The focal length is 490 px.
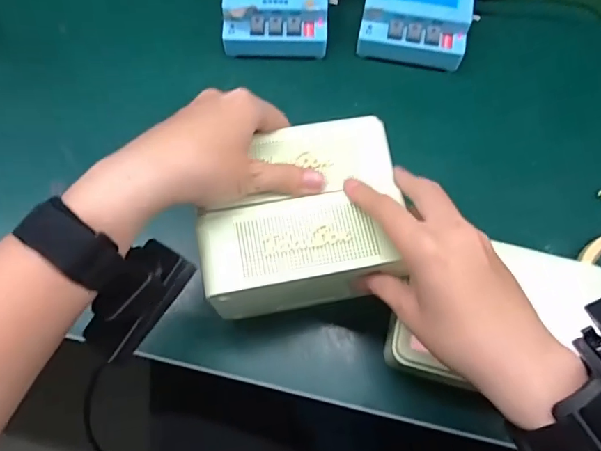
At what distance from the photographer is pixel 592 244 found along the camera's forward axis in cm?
40.4

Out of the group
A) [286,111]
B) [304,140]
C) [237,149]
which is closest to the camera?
[237,149]

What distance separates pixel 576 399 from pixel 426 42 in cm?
33.9

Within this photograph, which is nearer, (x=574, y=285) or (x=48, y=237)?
(x=48, y=237)

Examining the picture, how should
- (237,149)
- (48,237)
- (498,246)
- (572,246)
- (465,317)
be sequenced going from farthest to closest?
(572,246), (498,246), (237,149), (465,317), (48,237)

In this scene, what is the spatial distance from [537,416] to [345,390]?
0.156 metres

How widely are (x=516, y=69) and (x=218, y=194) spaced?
0.357 meters

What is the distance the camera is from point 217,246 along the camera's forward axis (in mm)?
308

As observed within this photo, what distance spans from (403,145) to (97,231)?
0.359 m

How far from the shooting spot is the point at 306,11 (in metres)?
0.457

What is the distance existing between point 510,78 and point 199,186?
0.361 m

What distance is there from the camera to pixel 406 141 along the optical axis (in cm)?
51.7

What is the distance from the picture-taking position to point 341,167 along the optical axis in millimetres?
330

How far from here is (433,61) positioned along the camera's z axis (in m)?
0.472

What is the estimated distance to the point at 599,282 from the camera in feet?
1.149

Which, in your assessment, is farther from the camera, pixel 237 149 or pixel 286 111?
pixel 286 111

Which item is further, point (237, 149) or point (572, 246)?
point (572, 246)

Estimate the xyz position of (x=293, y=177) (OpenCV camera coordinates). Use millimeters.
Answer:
(-5, -31, 311)

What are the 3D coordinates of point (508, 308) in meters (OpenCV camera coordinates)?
(0.111, 0.044, 0.263)

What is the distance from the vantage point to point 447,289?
263 mm

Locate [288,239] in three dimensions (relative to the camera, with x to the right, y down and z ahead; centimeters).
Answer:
(-0.8, 0.9, 30.8)

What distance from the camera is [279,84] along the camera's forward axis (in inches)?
21.13

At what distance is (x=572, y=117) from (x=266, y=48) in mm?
302
